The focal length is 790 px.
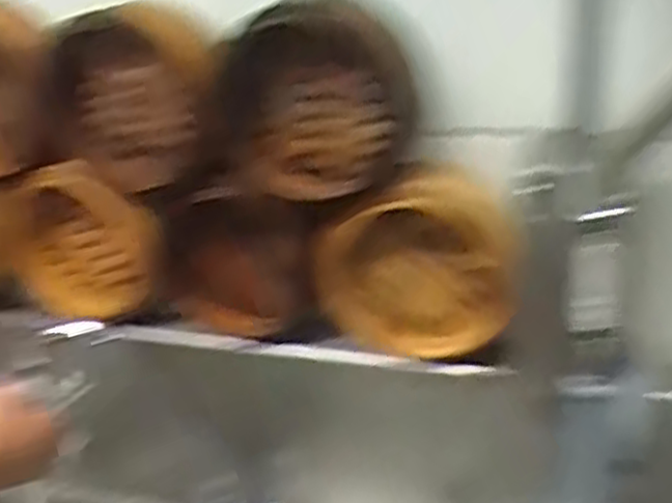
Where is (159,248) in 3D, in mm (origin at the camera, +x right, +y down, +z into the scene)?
(-151, -3, 670)

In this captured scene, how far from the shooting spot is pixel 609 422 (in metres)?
0.59

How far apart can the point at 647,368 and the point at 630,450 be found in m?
0.07

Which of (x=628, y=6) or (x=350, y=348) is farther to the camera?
(x=350, y=348)

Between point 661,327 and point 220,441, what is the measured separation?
57.2cm

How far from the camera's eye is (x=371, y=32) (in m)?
0.47

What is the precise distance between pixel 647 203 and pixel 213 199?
0.32 metres

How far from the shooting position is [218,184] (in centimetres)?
61.3

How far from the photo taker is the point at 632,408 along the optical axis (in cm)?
58.4

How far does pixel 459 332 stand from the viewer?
0.61 metres

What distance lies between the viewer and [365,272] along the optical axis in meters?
0.64

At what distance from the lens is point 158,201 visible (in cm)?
64.6

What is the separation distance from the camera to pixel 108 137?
66.8 cm

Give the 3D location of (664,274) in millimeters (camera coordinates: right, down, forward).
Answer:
(226, 16, 548)

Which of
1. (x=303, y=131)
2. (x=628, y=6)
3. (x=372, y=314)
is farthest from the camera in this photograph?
(x=372, y=314)

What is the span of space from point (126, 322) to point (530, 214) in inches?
15.52

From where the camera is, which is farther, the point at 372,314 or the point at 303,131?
the point at 372,314

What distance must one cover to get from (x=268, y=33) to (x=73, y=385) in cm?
36.0

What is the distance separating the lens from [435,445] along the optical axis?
0.72 m

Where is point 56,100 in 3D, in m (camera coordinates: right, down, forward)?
(-0.230, -0.125, 0.649)

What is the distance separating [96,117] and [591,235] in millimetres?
418

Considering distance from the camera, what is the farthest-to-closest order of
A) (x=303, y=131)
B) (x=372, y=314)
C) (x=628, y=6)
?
(x=372, y=314)
(x=303, y=131)
(x=628, y=6)
